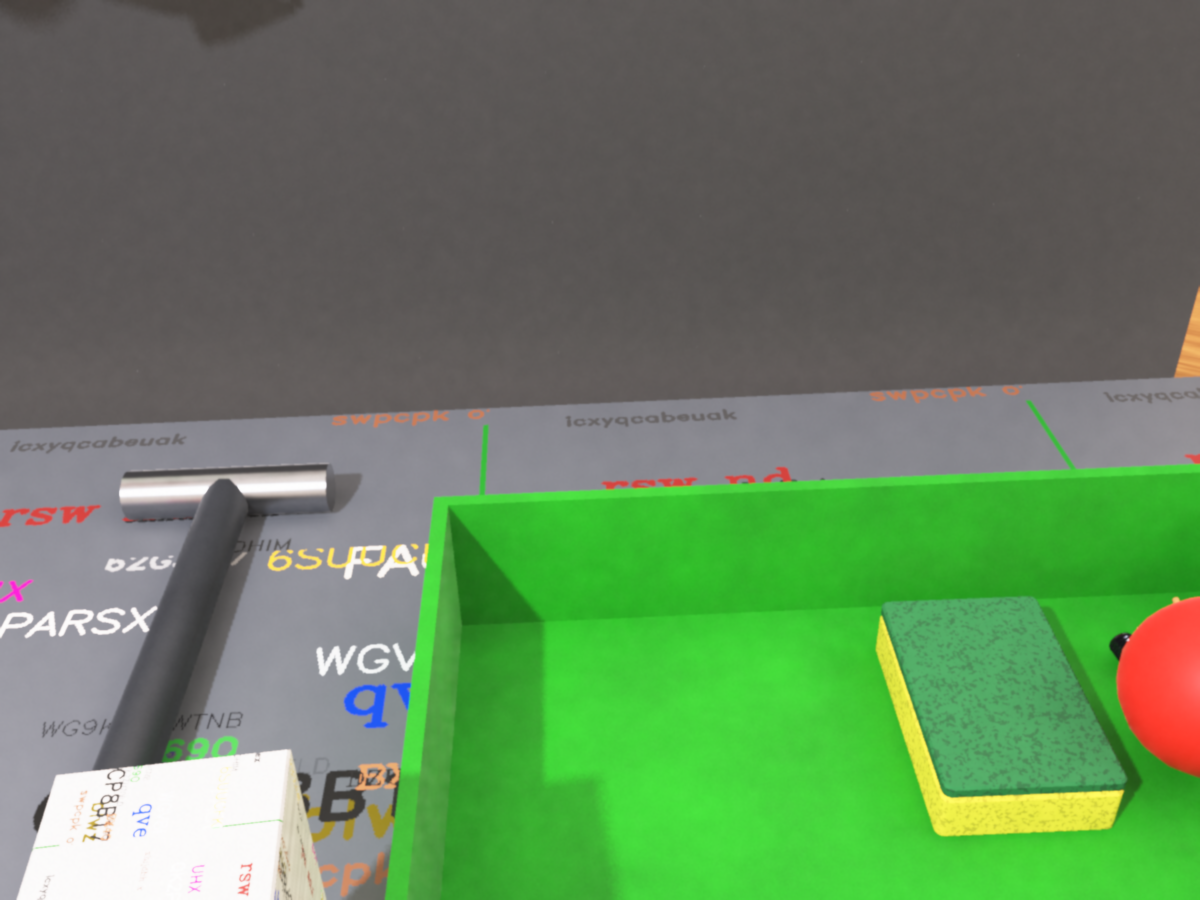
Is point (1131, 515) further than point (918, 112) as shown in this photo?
No

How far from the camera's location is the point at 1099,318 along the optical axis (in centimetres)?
83.0

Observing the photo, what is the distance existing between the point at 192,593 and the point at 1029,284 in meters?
0.568

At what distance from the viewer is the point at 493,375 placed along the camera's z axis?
832 millimetres

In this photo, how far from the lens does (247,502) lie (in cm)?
65.2

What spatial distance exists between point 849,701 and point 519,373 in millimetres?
378

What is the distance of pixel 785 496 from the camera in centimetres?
54.8

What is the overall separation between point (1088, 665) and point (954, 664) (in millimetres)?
82

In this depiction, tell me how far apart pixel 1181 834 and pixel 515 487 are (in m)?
0.370

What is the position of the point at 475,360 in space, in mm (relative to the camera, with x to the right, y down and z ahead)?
(-85, -61, 825)

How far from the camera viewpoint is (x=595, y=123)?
2.421ft

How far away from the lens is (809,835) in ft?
1.562

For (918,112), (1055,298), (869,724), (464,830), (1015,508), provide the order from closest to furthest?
(464,830) < (869,724) < (1015,508) < (918,112) < (1055,298)

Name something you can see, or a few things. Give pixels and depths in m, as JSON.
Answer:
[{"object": "hammer", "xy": [194, 583], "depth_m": 0.581}]

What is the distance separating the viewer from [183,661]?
1.782ft

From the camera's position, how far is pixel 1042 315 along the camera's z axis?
2.713 ft

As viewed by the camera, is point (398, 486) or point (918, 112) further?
point (918, 112)

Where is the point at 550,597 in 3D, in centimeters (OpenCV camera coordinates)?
(-2.4, 7.0, 57.6)
